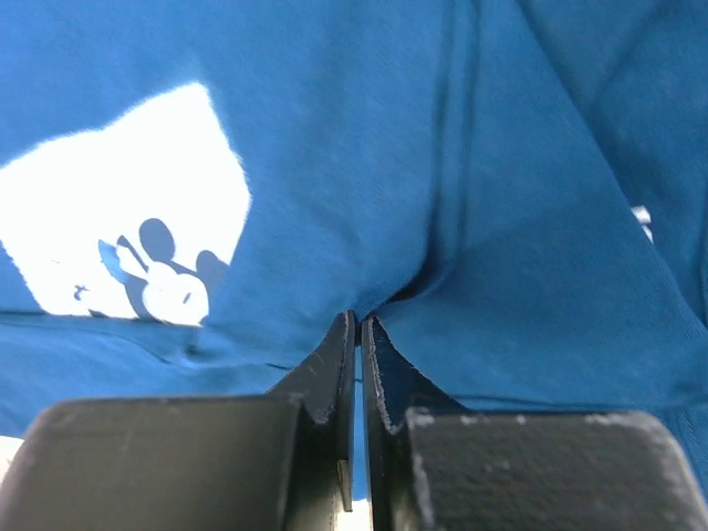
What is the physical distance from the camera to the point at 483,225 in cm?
13.8

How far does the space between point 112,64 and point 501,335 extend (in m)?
0.183

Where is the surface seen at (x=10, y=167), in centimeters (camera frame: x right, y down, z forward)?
(-18.3, -5.4, 22.3)

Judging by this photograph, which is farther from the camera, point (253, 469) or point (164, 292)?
point (164, 292)

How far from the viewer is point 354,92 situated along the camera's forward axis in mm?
138

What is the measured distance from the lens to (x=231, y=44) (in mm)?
148

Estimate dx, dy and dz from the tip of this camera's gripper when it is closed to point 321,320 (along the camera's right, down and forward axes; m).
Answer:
(-0.016, 0.002, 0.029)

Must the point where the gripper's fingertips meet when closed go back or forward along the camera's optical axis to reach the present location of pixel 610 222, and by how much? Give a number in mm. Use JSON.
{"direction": "back", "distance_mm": 27}

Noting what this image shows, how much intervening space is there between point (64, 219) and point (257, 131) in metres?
0.135

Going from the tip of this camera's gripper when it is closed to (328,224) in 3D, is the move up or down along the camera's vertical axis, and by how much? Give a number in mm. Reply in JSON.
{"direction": "up", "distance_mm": 36}

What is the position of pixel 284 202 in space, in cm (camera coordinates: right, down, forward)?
(-3.0, -2.6, 16.5)

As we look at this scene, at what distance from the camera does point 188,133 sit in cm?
17.1

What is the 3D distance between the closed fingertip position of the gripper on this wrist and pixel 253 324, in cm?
6.3

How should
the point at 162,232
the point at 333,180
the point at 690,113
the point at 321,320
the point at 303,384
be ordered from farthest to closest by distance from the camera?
1. the point at 162,232
2. the point at 321,320
3. the point at 333,180
4. the point at 690,113
5. the point at 303,384

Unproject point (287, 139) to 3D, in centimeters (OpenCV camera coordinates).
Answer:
(-2.7, -4.7, 15.5)

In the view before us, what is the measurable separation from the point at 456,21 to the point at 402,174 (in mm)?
46

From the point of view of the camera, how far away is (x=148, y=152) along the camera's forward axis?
18.2cm

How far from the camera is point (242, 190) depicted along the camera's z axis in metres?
0.171

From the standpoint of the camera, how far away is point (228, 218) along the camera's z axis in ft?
0.591

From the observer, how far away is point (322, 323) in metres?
0.178

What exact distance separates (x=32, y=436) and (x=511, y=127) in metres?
0.125

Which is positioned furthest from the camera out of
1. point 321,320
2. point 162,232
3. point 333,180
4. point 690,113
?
point 162,232

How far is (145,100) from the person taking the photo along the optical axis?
0.172 m

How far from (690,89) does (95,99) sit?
21.0 cm

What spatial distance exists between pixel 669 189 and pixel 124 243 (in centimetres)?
22.2

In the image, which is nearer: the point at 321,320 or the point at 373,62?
the point at 373,62
